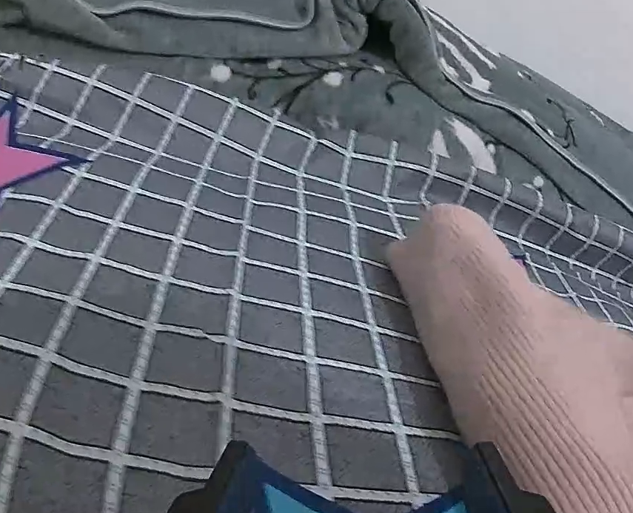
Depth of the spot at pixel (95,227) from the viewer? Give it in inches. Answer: Around 10.1 in.
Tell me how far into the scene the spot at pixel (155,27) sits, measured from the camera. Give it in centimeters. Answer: Around 38.4 cm.
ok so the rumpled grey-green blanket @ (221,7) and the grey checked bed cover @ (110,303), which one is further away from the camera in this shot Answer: The rumpled grey-green blanket.
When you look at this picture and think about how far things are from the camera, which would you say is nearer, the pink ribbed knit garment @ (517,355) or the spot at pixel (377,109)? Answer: The pink ribbed knit garment @ (517,355).
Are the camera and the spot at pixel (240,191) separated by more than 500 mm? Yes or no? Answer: No.
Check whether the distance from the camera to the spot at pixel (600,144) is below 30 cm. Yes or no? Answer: No.
